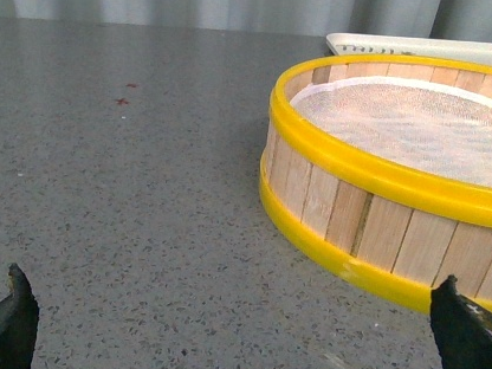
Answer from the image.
How far is it, along the gripper's heading, from the fingertips to the steamer basket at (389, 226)?
a. 0.10 m
b. 0.21 m
c. 0.14 m
a.
What is the lateral distance, with direction, from the gripper tips to the steamer basket?
a. right: 0.08 m
b. left: 0.08 m
a.
